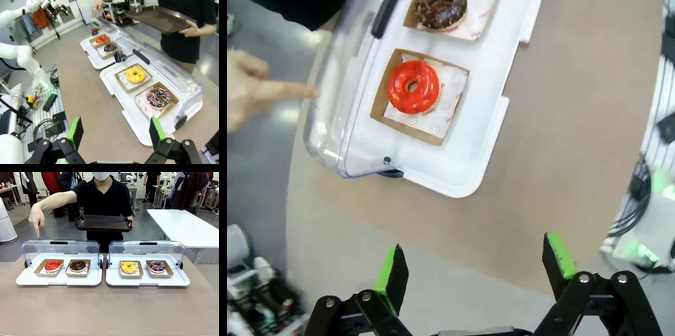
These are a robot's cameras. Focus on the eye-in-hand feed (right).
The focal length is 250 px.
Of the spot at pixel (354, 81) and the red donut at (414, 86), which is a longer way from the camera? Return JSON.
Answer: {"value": "red donut at (414, 86)"}
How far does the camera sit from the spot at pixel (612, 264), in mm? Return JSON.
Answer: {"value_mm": 510}
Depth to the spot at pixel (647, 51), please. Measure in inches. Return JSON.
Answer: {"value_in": 12.5}
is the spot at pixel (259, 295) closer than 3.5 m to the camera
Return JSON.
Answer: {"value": true}
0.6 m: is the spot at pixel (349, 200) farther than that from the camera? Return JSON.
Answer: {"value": false}
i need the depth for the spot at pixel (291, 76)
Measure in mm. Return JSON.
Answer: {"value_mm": 1544}
